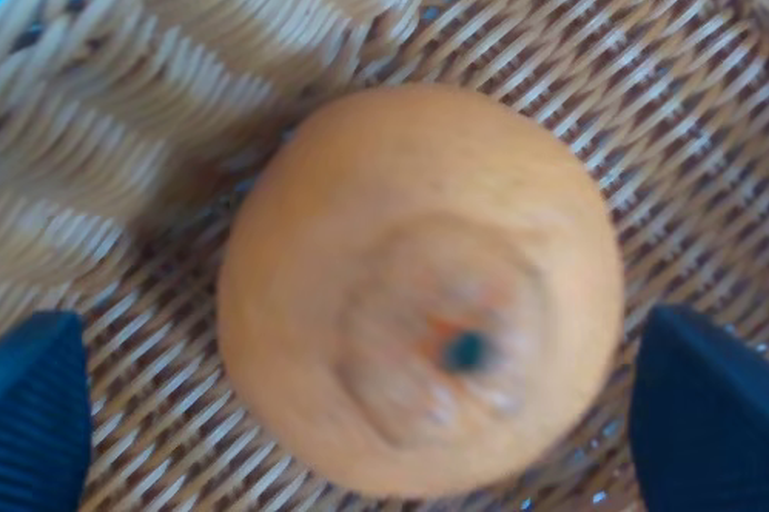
Along the tool axis, the orange at <423, 289> sits beyond the tool tip by 1.1 in.
In the left-right direction, the orange at <423, 289> is displaced from the claw by 0.4 in right.
